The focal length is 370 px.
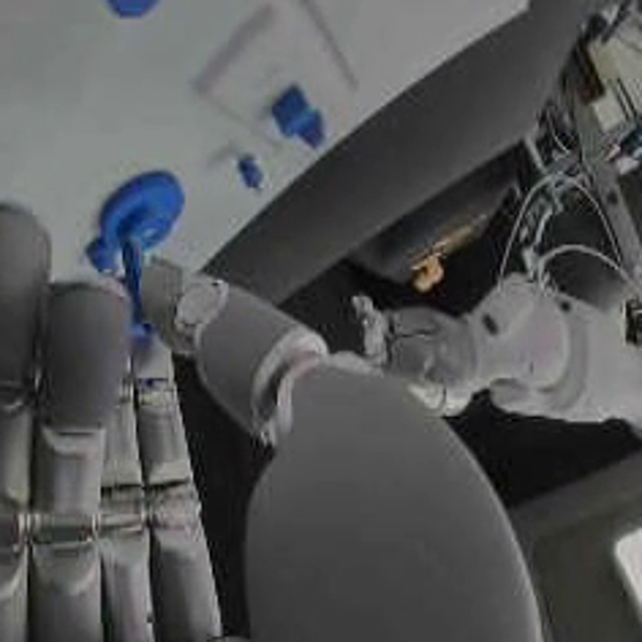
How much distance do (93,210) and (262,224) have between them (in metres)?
0.22

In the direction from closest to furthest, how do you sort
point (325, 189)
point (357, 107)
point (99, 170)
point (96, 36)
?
point (96, 36) < point (99, 170) < point (357, 107) < point (325, 189)

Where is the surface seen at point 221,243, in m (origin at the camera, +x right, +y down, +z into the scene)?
(-0.102, -0.068, 0.380)

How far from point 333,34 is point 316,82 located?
0.123 ft

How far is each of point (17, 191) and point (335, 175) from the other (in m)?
0.31

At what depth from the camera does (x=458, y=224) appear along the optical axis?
1477 mm

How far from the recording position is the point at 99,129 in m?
0.16

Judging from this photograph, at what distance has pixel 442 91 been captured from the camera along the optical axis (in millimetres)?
337

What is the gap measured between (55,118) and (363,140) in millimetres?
279

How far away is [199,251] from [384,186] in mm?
272

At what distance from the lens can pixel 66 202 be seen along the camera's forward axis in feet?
0.59

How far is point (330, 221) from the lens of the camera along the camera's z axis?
20.76 inches

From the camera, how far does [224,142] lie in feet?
0.78

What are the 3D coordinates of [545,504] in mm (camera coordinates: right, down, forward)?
(1738, 956, 2386)

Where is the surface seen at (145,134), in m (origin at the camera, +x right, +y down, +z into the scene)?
(-0.092, -0.089, 0.185)

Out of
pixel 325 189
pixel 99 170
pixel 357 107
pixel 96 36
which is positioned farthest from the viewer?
pixel 325 189

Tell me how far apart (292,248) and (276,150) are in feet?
0.86

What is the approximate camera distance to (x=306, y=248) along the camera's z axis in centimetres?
58.9

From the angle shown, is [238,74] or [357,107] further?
[357,107]

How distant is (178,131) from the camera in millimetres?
201

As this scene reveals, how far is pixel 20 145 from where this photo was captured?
0.12 metres

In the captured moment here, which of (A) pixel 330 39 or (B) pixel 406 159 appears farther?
(B) pixel 406 159

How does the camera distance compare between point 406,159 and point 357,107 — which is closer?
point 357,107
